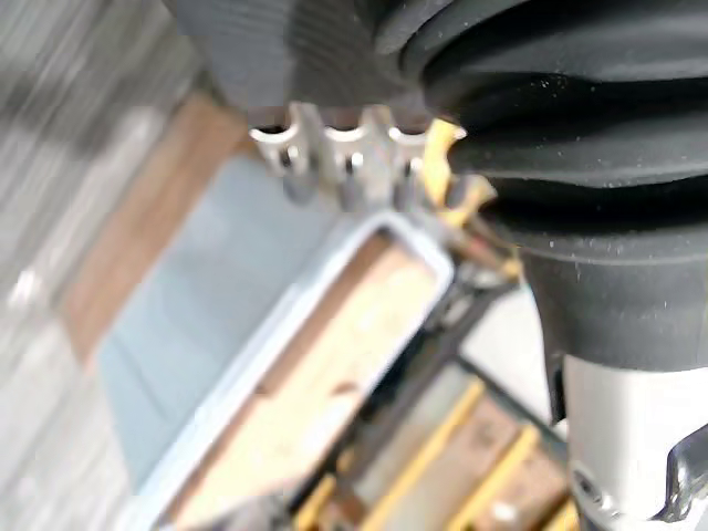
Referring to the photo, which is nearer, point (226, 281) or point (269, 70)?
point (269, 70)

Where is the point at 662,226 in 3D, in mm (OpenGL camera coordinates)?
(58, 9, -65)

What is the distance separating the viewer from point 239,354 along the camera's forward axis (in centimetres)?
38.8

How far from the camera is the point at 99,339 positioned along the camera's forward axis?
524mm

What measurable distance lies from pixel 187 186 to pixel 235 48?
0.53m

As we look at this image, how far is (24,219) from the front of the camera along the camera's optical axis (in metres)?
0.54

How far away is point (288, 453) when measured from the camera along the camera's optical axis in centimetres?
60.1

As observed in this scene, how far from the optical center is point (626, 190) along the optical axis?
0.227ft

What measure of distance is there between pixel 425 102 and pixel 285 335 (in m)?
0.34

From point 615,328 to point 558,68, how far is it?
0.07 metres

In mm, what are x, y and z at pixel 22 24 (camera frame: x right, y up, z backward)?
(-446, 325, -422)

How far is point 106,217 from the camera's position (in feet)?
1.98

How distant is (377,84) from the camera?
9.1cm

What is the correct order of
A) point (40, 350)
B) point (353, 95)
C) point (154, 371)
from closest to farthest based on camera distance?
point (353, 95), point (154, 371), point (40, 350)

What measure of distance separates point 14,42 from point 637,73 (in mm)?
681

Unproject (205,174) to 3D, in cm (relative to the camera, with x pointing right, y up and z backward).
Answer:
(-25.1, 15.7, -52.6)

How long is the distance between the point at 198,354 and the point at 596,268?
442mm

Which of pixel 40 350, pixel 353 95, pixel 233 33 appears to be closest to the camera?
pixel 233 33

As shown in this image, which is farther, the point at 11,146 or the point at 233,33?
the point at 11,146

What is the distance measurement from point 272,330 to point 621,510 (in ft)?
1.07

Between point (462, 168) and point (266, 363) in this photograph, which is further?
point (266, 363)

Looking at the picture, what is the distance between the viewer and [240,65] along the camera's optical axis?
0.08 metres

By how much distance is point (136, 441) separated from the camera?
1.416 feet
